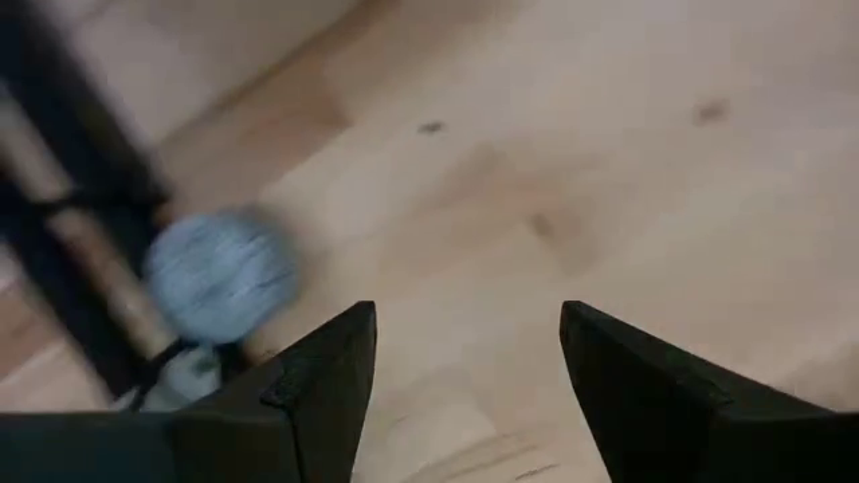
### Tool tip moves 20 centimeters along its heading. Still short of the small pale bowl at pixel (x=219, y=273) afterwards? Return a boolean.
false

### left or right of the gripper, the small pale bowl at pixel (x=219, y=273)?
left

